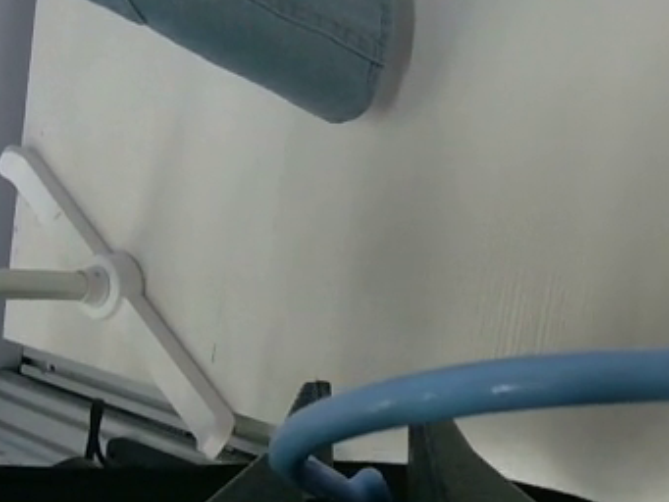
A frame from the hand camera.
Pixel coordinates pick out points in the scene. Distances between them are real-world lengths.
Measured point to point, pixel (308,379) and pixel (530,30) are 292mm apart.
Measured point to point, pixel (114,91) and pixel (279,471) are 667mm apart.
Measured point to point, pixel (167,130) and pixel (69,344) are 227mm apart.
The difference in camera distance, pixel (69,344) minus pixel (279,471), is 637mm.
